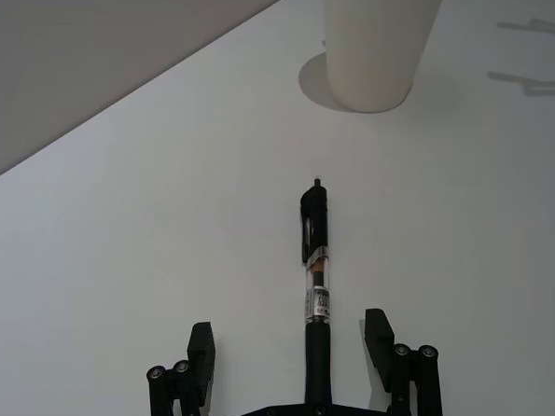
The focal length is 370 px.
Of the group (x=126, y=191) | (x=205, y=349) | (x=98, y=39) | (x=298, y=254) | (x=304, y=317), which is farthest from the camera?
(x=98, y=39)

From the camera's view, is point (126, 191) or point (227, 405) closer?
point (227, 405)

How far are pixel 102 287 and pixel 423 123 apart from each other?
238 millimetres

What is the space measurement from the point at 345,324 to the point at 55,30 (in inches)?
10.74

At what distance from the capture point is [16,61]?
0.24 meters

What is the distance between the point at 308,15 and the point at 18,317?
0.37 metres

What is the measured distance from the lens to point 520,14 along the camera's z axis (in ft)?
1.18

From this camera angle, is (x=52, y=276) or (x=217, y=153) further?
(x=217, y=153)

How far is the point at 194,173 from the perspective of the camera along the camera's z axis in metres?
0.24

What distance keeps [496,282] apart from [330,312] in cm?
8.9

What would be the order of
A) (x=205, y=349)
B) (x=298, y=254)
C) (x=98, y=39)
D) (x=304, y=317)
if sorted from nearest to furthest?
(x=205, y=349)
(x=304, y=317)
(x=298, y=254)
(x=98, y=39)

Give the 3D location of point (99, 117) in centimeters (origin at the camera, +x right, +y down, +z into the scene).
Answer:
(-14.4, -7.4, 29.4)

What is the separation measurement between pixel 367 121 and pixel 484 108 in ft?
0.29

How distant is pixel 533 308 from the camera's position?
0.604 feet

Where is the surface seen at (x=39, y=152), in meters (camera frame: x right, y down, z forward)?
(-0.175, -0.041, 0.267)

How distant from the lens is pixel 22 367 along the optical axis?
174mm

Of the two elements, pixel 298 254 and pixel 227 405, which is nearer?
pixel 227 405

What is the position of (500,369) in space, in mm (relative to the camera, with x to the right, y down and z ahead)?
(102, 74, 168)

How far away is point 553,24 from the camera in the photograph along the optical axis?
1.125ft

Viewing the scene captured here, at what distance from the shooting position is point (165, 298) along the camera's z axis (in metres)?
0.19

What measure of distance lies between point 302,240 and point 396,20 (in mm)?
144

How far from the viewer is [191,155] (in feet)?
0.84

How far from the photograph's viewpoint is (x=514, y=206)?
220 mm
